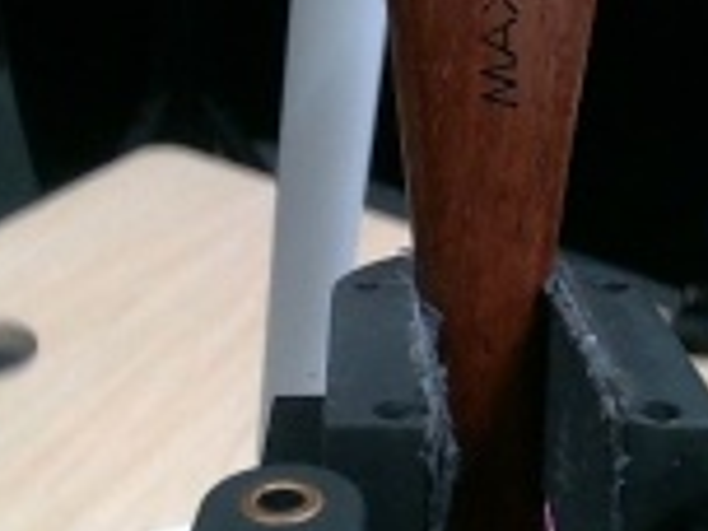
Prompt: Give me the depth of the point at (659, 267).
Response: Approximately 1437 millimetres

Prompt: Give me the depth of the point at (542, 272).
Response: Approximately 99 millimetres

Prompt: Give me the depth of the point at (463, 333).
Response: Approximately 99 millimetres

